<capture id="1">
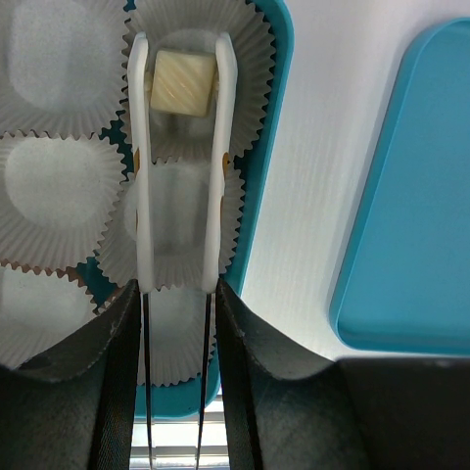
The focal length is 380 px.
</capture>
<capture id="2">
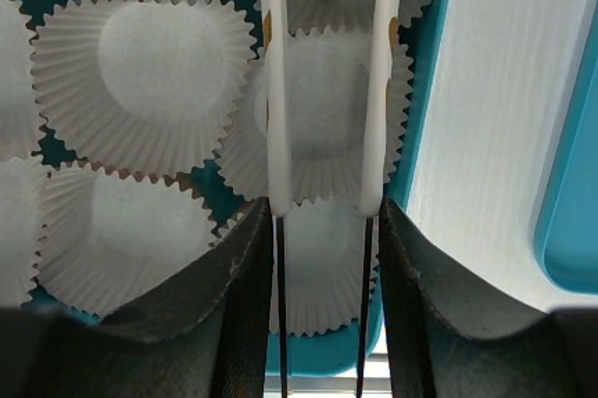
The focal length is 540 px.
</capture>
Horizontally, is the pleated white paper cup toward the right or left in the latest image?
left
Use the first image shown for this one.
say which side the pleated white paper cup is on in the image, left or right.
left
